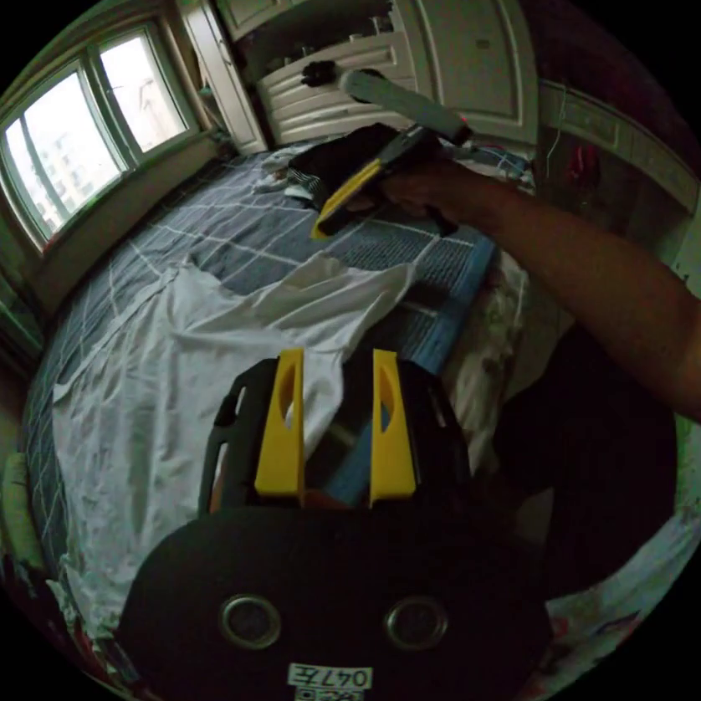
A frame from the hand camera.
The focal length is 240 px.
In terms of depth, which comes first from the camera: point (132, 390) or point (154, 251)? point (132, 390)
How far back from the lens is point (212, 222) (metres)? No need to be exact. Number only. 0.89
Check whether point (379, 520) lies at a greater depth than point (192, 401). No.
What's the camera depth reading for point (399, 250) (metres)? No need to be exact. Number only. 0.49
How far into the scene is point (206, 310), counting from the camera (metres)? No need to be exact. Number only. 0.51
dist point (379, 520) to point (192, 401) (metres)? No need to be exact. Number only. 0.44
